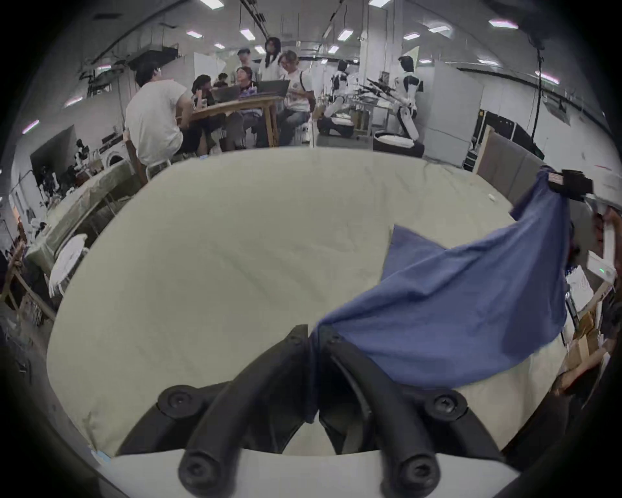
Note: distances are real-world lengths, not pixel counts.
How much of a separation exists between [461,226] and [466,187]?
0.452 meters

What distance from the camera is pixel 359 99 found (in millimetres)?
2646

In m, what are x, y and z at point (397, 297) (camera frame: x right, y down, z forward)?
(0.119, 0.066, 0.232)

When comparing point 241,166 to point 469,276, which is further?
point 241,166

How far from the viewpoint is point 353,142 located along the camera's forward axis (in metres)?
2.838

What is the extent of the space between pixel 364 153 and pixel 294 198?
0.554m

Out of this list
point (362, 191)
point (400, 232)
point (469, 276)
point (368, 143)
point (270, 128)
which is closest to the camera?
point (469, 276)

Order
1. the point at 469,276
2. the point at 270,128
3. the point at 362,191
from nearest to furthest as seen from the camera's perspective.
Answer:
the point at 469,276, the point at 362,191, the point at 270,128

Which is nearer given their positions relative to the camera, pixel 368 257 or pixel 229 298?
pixel 229 298

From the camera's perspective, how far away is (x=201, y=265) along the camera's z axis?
12.16 inches

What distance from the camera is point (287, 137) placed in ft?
5.548

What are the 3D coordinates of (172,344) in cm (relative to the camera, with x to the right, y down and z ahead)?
(-20.9, 14.3, 20.2)

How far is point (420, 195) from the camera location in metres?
0.517

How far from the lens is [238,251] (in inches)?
13.17

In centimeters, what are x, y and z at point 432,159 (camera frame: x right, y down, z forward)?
(207.6, -154.7, 247.7)

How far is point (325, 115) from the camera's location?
113.07 inches

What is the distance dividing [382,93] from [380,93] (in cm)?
9.1

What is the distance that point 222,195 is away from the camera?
0.485 m

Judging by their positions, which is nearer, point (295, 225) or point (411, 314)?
point (411, 314)

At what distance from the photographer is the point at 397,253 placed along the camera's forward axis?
1.088 ft

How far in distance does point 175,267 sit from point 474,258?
62.8 centimetres

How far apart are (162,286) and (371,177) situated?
65.8 cm

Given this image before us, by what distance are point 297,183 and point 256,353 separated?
1.512 ft
